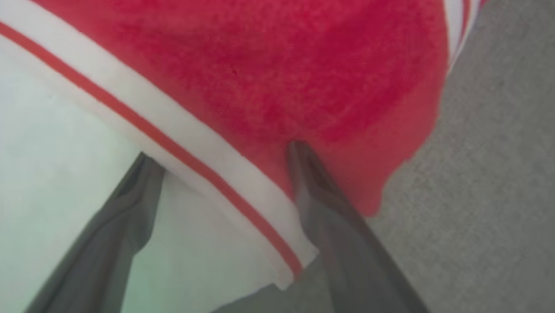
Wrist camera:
### The spot at [386, 281] or the spot at [437, 262], farther from camera? Tell me briefly.
The spot at [437, 262] is the more distant one.

### Camera-to-spot at [550, 23] range (inches)? Tell me briefly.
5.0 inches.

### How far into the scene is the spot at [480, 236], counting from the camera (inches)? Tell me briefly.
4.5 inches.

